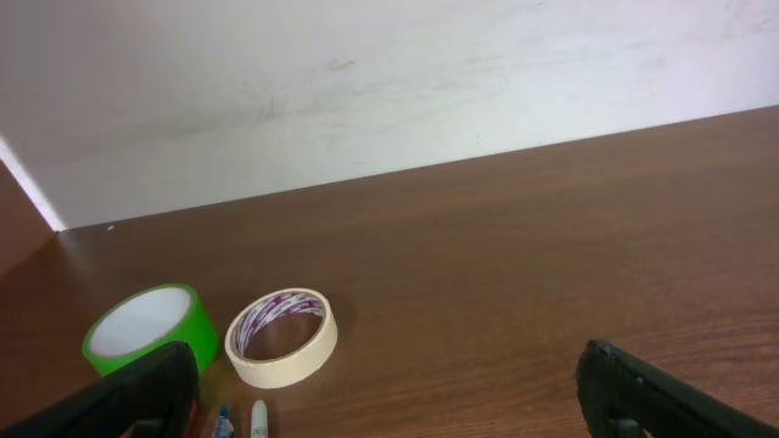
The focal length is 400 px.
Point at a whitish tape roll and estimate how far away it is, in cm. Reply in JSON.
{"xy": [274, 372], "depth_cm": 29.7}
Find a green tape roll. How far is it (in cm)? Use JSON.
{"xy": [161, 316], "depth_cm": 36.0}
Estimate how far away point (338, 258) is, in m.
0.445
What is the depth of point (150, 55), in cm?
52.7
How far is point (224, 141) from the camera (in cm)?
59.1
